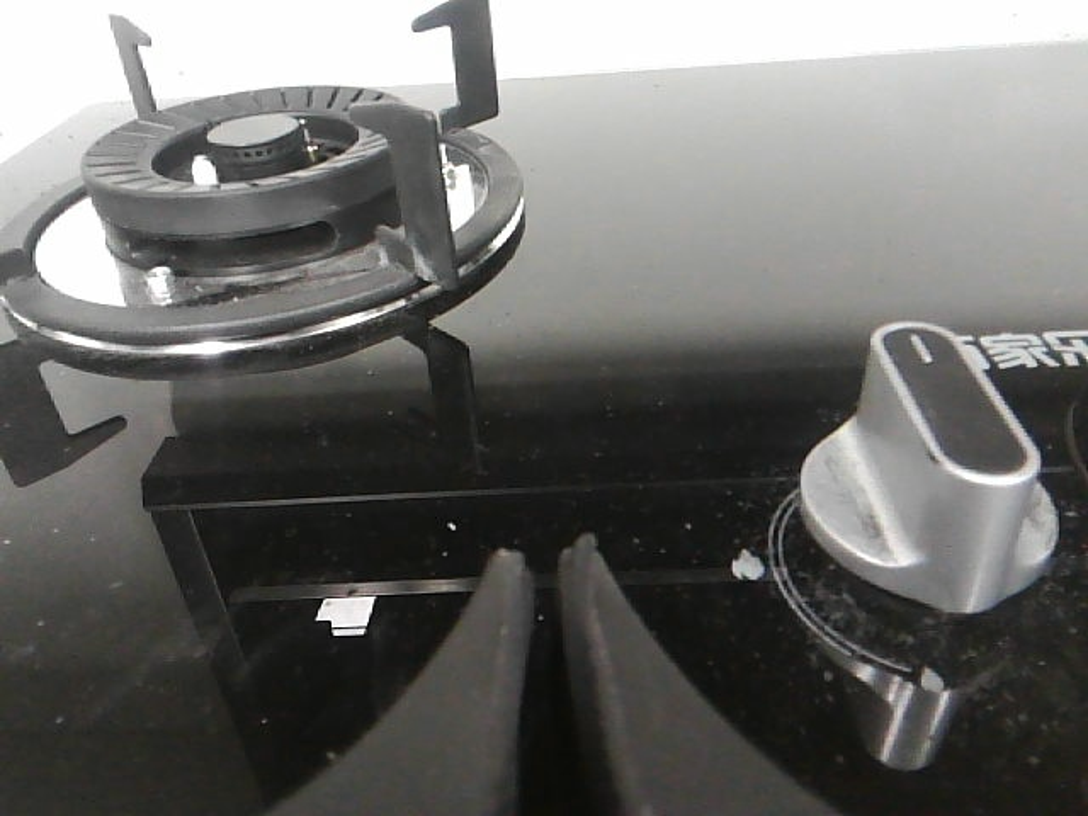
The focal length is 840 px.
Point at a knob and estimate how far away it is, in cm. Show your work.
Location: (923, 497)
Endpoints: (884, 588), (994, 386)
Size in the image = sqrt((994 - 884)^2 + (588 - 386)^2) = 230 px
Physical size: about 3.7 cm
Depth = focal length * physical size / size in the image = 840 * 3.7 / 230 = 13.5 cm
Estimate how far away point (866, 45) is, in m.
0.568
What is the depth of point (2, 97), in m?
0.560
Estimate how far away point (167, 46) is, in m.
0.549
